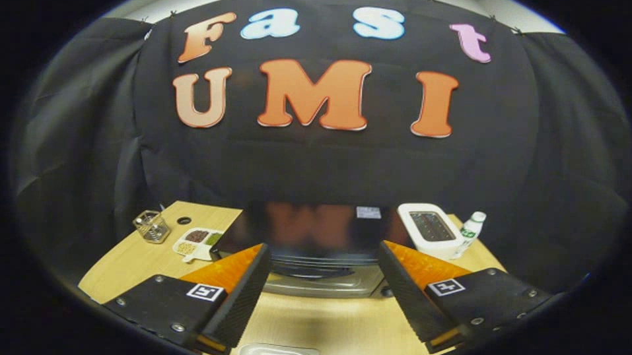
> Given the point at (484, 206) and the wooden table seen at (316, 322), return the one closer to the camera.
Closer: the wooden table seen at (316, 322)
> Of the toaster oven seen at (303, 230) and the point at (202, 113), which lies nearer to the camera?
The nearer one is the toaster oven seen at (303, 230).
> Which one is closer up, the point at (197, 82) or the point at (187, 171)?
The point at (197, 82) is nearer.
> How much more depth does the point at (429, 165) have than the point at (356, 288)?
The gap is 280 millimetres.
